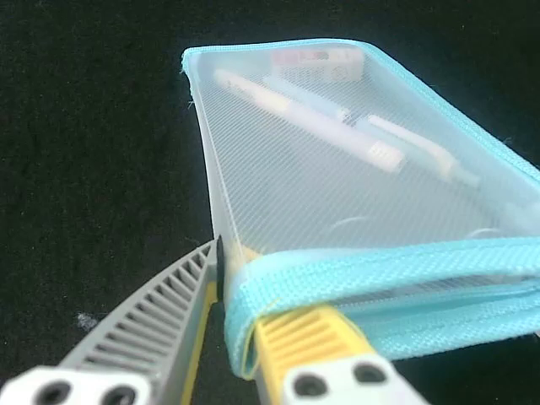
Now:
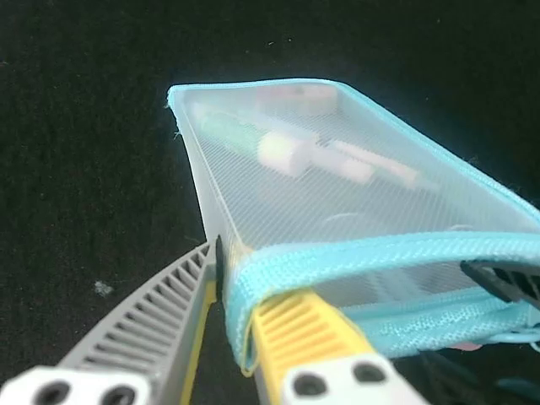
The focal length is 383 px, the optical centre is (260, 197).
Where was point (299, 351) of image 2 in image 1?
on the gripper
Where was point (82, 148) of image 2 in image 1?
[68, 161]
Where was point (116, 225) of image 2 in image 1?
[104, 248]
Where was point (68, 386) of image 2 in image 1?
on the gripper
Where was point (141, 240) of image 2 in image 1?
[131, 265]
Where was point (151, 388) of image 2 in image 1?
on the gripper
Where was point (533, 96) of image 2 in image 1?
out of view
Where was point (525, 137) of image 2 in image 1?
out of view
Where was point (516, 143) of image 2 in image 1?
out of view
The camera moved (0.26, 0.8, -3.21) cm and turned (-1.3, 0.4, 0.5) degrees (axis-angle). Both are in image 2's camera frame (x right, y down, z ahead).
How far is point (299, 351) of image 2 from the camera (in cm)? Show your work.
Same point in image 1: it moves with the camera, so can't triangulate
Estimated depth ≈ 8.1 cm
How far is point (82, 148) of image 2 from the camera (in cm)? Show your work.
Same point in image 1: (68, 161)
Lens distortion: small
With the camera's turn undone = (68, 161) rotated by (1.3, -0.4, -0.5) degrees = (64, 154)
Parallax in x = 64 - 82 = -18 px
Pixels from centre = 64 - 260 = -196 px
Depth = (focal length * move right - pixels from centre * move ahead) / parallax = (383 * 0.26 - (-196) * (-3.21)) / (-18) = (99.58 - 629.16) / (-18) = -529.58 / (-18) = 29.4 cm
